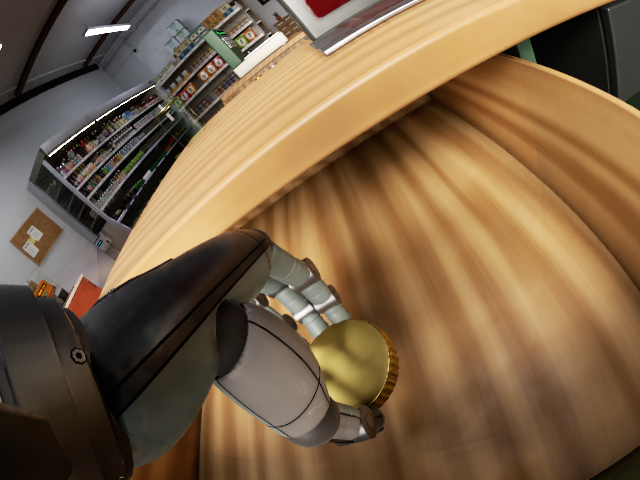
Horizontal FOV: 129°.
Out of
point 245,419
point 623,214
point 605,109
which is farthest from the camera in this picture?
point 245,419

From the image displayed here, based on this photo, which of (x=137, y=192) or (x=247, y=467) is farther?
(x=137, y=192)

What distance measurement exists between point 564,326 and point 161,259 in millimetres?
347

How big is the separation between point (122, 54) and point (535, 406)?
25.895 ft

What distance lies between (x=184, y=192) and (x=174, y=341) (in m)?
0.242

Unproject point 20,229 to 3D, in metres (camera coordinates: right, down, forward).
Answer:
(-3.803, -0.133, 2.154)

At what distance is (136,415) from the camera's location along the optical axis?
45 millimetres

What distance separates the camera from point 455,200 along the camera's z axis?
0.973 feet

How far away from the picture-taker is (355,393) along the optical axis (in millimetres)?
164

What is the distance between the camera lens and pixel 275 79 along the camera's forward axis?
39.0 cm

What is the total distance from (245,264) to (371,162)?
0.380 metres

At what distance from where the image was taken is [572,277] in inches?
6.64

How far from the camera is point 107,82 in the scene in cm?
462.2

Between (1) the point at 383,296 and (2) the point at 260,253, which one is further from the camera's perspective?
(1) the point at 383,296

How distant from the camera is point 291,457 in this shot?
0.741ft

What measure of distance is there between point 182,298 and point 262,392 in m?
0.039

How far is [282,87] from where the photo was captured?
29.3cm

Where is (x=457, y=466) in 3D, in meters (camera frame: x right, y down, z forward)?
(0.102, 0.167, 0.145)

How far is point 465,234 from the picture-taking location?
0.868ft

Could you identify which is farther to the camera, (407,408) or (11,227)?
(11,227)

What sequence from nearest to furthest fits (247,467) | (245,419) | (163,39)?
(247,467)
(245,419)
(163,39)

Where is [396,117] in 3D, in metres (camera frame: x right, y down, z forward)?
(0.140, -0.224, 0.473)

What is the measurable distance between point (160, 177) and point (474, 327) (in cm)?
584.4
